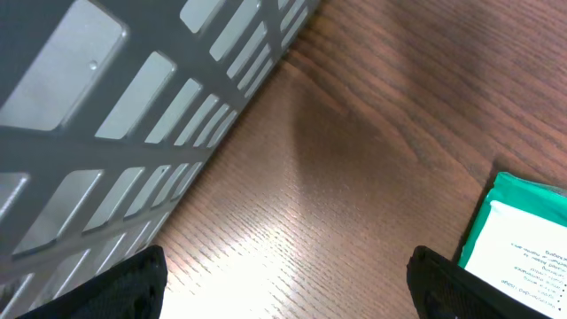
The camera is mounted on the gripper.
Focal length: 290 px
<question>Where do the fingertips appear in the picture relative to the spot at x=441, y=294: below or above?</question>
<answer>above</answer>
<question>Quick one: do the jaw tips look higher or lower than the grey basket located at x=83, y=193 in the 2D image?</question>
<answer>lower</answer>
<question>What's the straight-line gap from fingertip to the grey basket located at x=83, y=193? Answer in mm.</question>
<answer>about 77 millimetres</answer>
